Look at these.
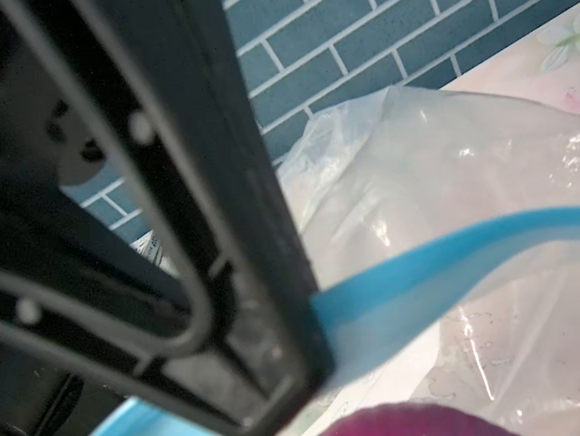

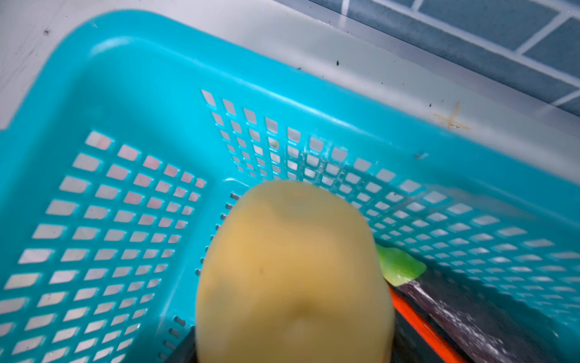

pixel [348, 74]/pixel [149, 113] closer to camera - pixel [149, 113]
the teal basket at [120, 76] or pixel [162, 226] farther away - pixel [162, 226]
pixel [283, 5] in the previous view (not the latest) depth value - 54.7 centimeters
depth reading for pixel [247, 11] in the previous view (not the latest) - 55.2 centimeters
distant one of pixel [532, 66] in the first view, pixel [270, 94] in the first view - pixel [270, 94] in the first view
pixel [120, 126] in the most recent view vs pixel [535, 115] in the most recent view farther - pixel [535, 115] in the most recent view
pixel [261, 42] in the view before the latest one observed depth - 56.7 centimeters
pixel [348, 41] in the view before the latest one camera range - 56.4 centimeters
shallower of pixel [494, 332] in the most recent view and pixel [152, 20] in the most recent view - pixel [152, 20] in the most recent view
